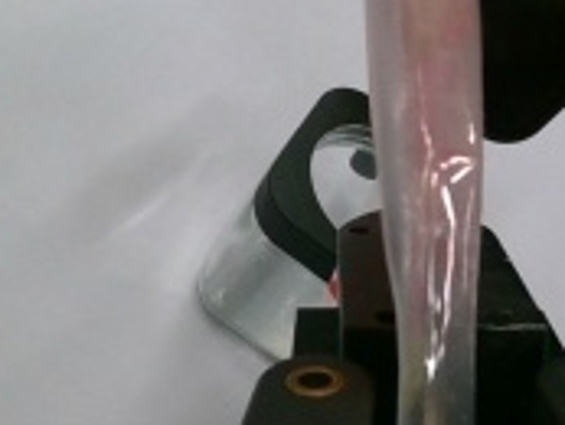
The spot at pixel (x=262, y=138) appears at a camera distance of 34.8 cm.
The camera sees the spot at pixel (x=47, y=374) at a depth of 25.2 cm.
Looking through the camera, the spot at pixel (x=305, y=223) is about 22.5 cm away.
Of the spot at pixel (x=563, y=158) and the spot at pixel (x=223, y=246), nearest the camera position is the spot at pixel (x=223, y=246).
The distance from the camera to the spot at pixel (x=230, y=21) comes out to 37.9 cm.
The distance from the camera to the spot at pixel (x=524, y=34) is 23.9 cm.
